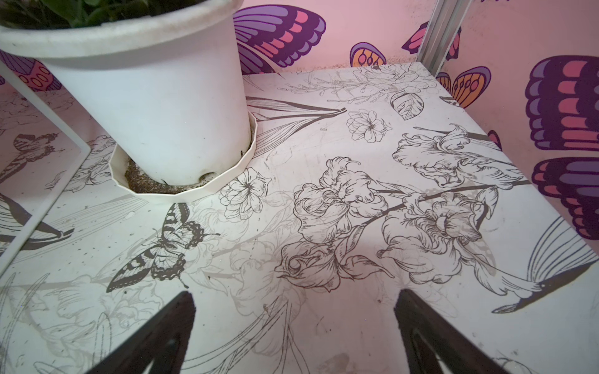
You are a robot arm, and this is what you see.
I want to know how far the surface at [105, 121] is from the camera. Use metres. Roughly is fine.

0.17

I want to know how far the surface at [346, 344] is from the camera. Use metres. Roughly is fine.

0.14

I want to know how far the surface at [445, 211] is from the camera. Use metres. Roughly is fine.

0.20

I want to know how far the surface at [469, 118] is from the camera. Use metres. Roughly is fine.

0.28

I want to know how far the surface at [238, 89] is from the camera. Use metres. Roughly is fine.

0.20

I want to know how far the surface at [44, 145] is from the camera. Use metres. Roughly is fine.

0.28

